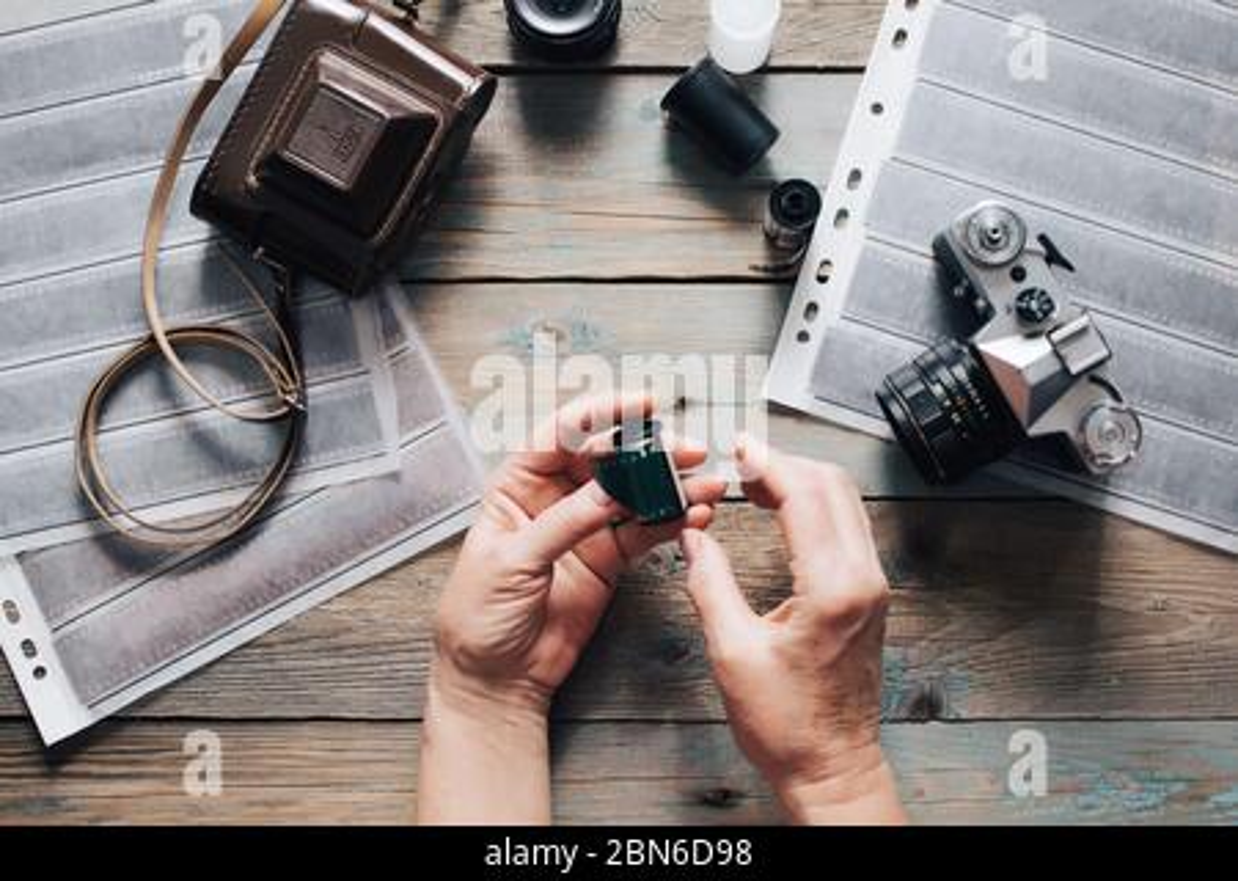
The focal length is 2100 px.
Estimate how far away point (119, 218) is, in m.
0.974
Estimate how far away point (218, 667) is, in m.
0.967
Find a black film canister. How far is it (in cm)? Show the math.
Location: (719, 117)
Edge pixels: (680, 78), (763, 155)
Span in the image = sqrt((763 - 680)**2 + (155 - 78)**2) = 113 px
Physical span ~ 5.1 cm
Distance from the camera = focal length * physical span / span in the image = 2100 * 5.1 / 113 = 94.8 cm
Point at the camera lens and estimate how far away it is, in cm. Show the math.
Location: (947, 414)
Edge pixels: (909, 364), (991, 461)
Span in the image = sqrt((991 - 909)**2 + (461 - 364)**2) = 127 px
Physical span ~ 5.5 cm
Distance from the camera = focal length * physical span / span in the image = 2100 * 5.5 / 127 = 90.9 cm
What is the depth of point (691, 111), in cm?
94.9
